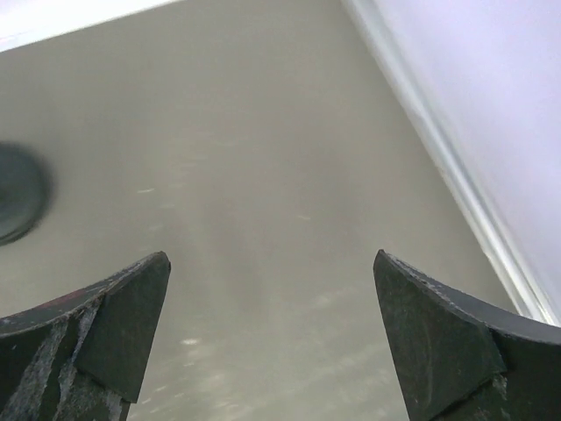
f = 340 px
Compute the norm of the vector from point [458, 222] to point [446, 39]. [centimetres]

21.3 centimetres

How far away from the viewer does point [332, 103] sit? [centimetres]

41.0 centimetres

Straight-line distance, point [224, 97] to point [224, 27]? [centimetres]

10.0 centimetres

Is point [302, 274] more in the foreground than point [224, 27]? True or false?

true

